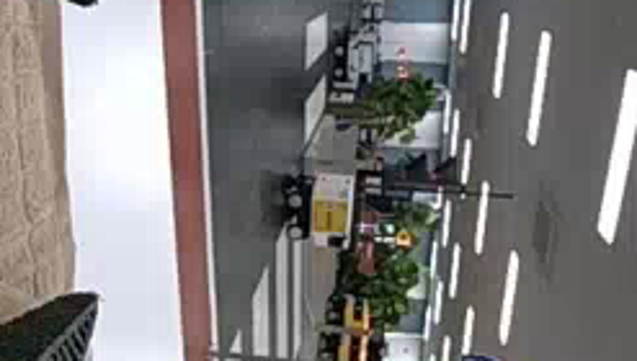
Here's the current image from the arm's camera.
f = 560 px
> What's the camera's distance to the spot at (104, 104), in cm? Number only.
42.2
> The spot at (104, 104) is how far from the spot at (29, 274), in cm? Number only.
14.5
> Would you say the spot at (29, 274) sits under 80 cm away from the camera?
Yes
